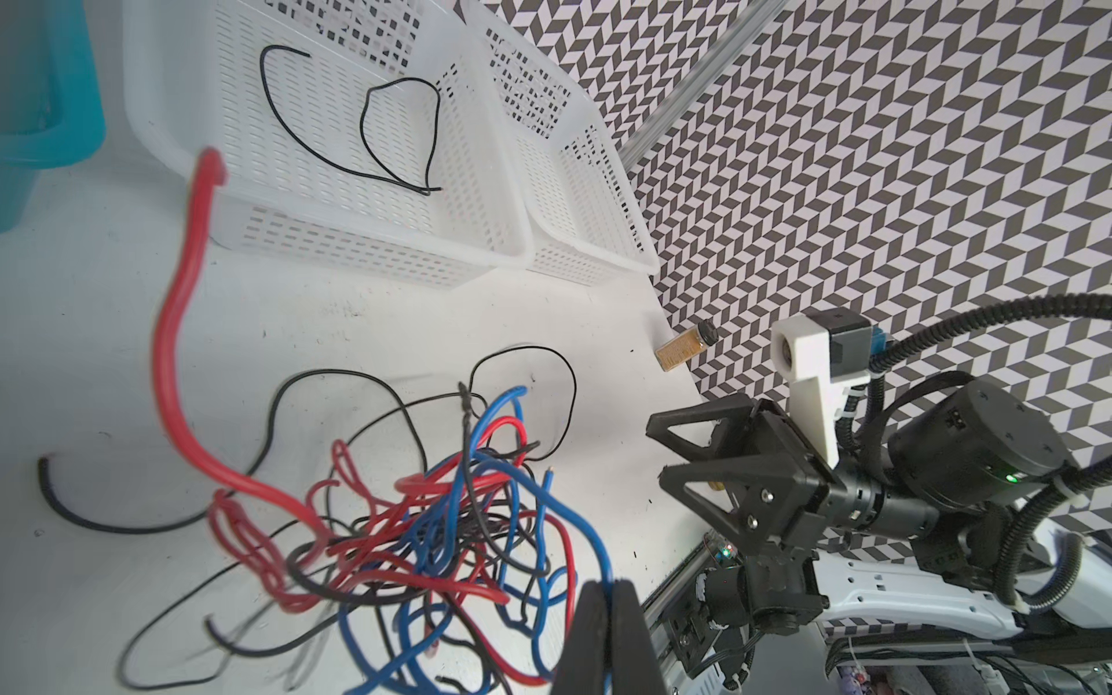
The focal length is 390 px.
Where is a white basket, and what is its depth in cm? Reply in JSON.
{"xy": [295, 208], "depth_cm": 25.4}
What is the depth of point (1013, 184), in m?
0.515
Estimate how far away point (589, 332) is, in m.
0.592
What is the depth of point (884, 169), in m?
0.599
